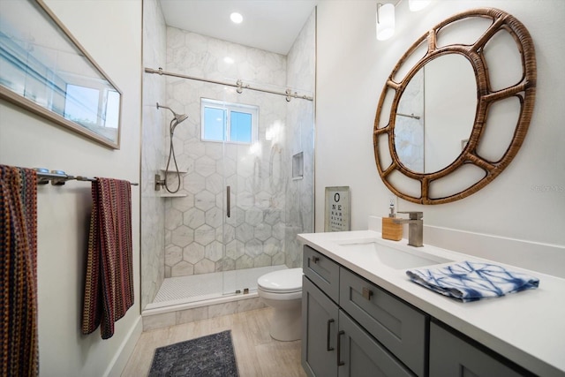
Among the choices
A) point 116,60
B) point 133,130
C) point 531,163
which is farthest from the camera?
point 133,130

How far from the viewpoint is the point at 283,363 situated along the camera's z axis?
1.32m

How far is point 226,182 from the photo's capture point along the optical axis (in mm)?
2094

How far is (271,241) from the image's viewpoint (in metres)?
2.35

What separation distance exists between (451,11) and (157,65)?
7.56 feet

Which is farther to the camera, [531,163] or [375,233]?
[375,233]

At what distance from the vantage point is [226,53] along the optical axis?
2.59 m

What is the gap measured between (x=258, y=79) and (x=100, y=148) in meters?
2.19

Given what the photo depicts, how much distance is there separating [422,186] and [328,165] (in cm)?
93

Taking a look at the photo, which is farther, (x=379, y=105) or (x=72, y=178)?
(x=379, y=105)

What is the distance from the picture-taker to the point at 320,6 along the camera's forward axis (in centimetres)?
204

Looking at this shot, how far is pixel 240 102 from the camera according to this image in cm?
222

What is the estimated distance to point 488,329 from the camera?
0.38 meters

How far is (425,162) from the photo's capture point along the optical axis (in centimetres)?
103

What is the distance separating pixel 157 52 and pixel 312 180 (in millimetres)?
1987

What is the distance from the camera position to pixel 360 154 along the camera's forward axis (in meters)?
1.47

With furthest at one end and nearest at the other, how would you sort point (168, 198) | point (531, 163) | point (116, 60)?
point (168, 198) → point (116, 60) → point (531, 163)

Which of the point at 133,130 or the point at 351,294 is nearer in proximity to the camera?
the point at 351,294

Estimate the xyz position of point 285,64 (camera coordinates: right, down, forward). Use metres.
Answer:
(0.04, -1.72, 2.88)

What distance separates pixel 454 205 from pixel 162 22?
306 cm

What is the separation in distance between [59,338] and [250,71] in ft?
9.38

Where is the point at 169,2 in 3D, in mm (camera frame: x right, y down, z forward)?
(-1119, -1838, 2039)

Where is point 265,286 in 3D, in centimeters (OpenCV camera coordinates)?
(-12, 69, 146)
